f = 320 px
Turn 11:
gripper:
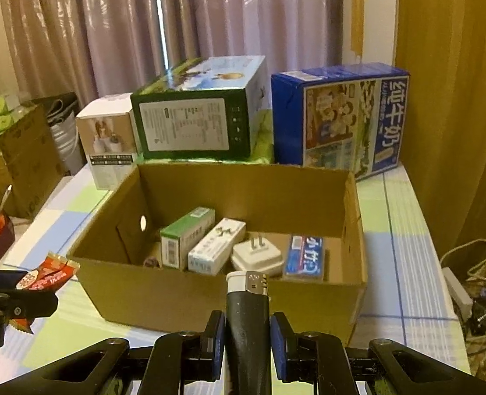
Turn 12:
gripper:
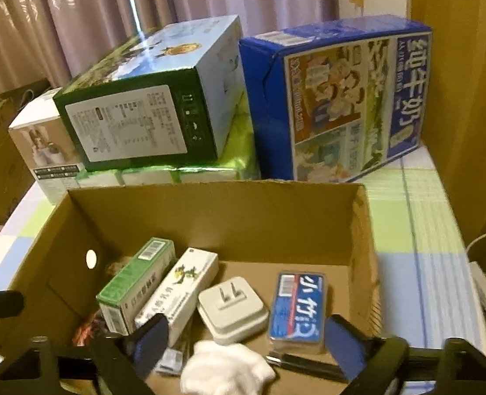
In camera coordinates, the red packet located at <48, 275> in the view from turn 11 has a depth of 20.1 centimeters.
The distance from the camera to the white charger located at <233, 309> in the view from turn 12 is 31.5 centimeters.
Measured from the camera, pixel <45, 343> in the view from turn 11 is 37.7 centimeters away.
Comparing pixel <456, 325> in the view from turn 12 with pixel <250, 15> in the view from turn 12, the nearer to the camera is pixel <456, 325> in the view from turn 12.
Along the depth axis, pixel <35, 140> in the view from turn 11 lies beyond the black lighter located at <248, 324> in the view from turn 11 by 110.6 centimeters.
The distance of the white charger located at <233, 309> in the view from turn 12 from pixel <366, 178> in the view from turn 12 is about 30.1 centimeters.
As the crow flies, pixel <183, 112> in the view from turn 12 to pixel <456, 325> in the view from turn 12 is 39.0 centimeters.
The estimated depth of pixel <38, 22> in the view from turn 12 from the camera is 114.8 centimeters.
